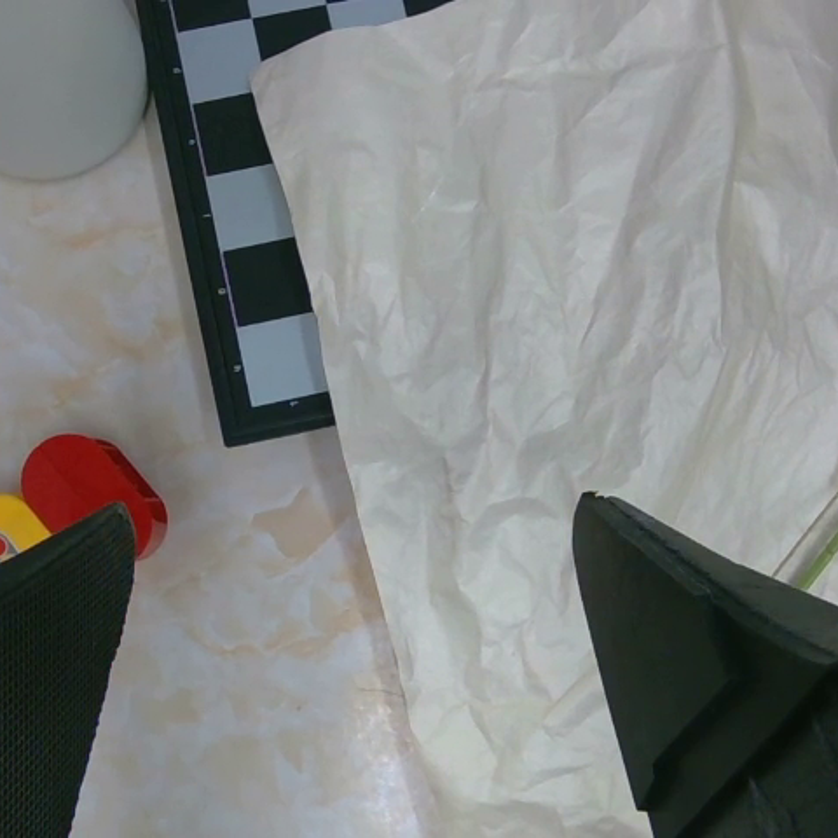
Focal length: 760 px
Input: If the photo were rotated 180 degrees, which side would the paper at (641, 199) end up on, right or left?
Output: Left
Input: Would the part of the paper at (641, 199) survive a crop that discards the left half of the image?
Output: Yes
